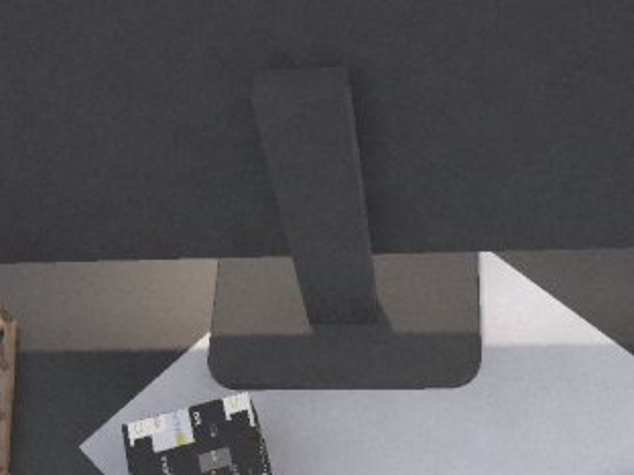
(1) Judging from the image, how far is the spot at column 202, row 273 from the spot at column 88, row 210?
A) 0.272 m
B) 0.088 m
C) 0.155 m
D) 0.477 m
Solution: C
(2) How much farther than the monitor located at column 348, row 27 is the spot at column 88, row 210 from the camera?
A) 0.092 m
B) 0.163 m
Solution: B
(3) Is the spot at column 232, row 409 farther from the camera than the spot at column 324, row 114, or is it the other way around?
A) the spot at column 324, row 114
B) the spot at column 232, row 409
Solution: B
